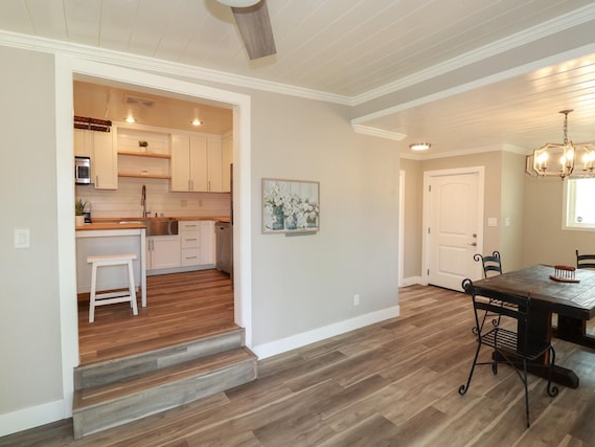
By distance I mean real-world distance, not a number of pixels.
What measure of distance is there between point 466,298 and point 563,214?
2092 millimetres

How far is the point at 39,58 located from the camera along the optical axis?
7.17 feet

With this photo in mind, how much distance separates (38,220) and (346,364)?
2.84 m

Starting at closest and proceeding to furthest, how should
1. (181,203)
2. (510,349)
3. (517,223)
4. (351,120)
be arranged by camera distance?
1. (510,349)
2. (351,120)
3. (517,223)
4. (181,203)

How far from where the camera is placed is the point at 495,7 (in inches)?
69.4

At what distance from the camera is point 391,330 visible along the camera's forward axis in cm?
379

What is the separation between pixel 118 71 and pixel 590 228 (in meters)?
6.52

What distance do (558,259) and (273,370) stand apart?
508 centimetres

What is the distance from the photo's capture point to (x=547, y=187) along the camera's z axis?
16.6 feet

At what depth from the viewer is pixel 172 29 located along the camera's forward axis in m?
2.07

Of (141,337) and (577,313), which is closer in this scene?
(577,313)

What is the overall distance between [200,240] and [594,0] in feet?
18.7

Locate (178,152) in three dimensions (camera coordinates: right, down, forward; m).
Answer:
(-2.24, -1.34, 5.78)

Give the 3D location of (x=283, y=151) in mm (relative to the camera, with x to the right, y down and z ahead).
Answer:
(-137, -744, 3137)

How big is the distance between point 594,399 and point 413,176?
4231 millimetres

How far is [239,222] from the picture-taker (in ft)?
9.66

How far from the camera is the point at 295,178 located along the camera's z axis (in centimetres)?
322

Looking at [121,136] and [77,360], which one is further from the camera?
[121,136]

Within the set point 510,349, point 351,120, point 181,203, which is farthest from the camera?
point 181,203

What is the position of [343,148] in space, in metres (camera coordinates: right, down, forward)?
(0.55, -0.89, 3.58)

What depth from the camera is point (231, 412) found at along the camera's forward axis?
233 centimetres

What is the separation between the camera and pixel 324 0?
174 centimetres

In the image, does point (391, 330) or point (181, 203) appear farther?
point (181, 203)
